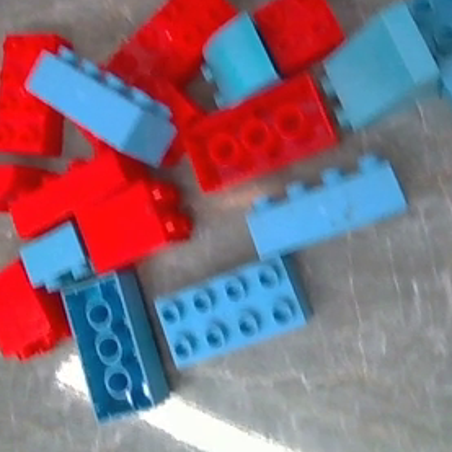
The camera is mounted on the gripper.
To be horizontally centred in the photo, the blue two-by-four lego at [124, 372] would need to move right.
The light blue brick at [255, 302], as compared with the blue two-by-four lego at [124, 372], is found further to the right in the image.
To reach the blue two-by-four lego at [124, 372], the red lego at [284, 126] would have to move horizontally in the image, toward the left.
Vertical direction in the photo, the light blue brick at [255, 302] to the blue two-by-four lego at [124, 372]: down.
